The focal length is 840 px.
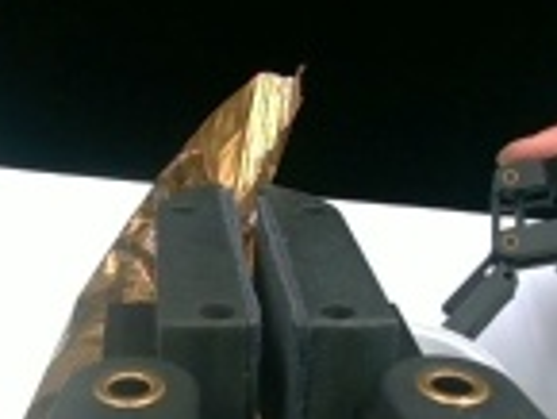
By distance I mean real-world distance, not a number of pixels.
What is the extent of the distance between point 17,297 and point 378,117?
71.7 cm

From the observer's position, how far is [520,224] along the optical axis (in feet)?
0.92

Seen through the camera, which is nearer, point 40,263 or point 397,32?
point 40,263

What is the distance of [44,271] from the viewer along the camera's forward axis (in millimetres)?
370

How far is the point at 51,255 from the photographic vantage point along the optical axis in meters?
0.38

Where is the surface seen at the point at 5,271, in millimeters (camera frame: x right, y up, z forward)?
(-124, -28, 367)

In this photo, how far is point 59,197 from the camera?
1.372ft

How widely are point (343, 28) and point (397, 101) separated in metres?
0.11

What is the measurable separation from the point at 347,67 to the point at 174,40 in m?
0.21

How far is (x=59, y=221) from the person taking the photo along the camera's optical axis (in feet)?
1.32

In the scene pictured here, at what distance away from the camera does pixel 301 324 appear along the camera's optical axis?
8.3cm

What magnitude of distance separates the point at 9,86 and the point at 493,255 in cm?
92.5

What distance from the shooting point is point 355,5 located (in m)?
0.95

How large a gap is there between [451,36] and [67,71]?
46.4 cm

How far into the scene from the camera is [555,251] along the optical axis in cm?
27.5

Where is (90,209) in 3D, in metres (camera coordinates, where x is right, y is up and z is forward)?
(-0.095, 0.000, 0.413)

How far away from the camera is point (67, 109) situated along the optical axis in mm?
1084

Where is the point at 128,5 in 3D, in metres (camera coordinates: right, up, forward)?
(-0.178, 0.238, 0.990)

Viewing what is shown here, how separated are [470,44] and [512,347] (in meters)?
0.65
